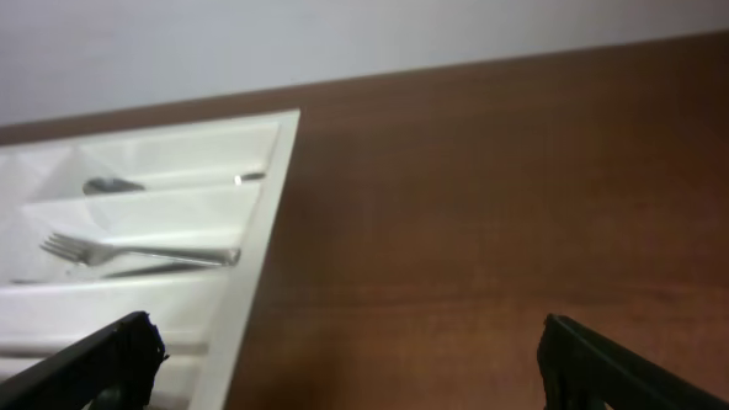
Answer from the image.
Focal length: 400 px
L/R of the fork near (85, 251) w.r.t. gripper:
left
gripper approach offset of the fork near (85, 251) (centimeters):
26.4
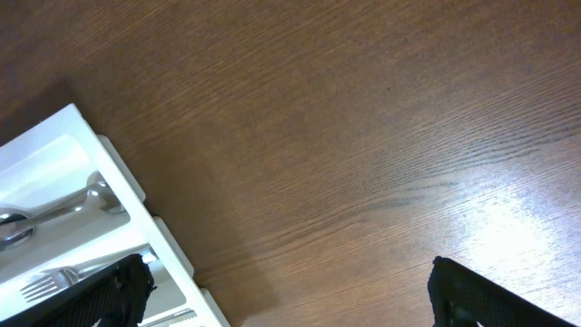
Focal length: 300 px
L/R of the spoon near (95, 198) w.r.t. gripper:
left
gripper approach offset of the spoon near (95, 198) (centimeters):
22.4
